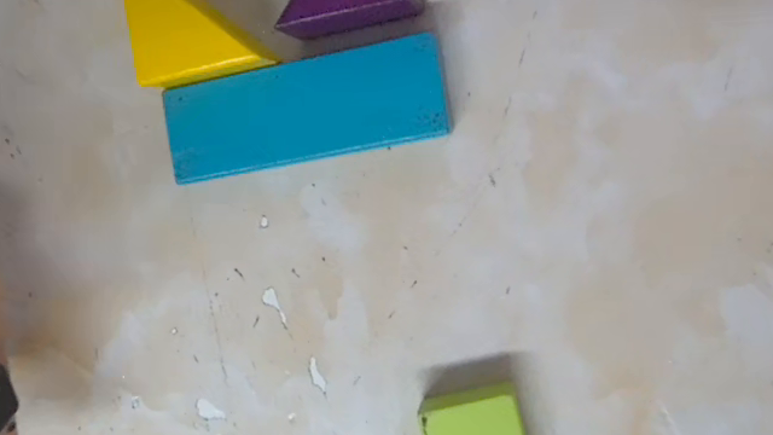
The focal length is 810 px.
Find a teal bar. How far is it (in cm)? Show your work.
Location: (359, 99)
Edges: (168, 134), (444, 82)
Span in pixels = sqrt((444 - 168)**2 + (134 - 82)**2) = 281 px
Physical span ~ 9.0 cm
Distance from the camera = focal length * physical span / span in pixels = 810 * 9.0 / 281 = 25.9 cm
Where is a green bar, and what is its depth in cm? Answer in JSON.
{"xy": [472, 427], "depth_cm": 24.5}
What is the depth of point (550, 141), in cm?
25.1
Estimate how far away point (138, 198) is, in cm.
28.6
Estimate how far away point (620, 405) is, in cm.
24.8
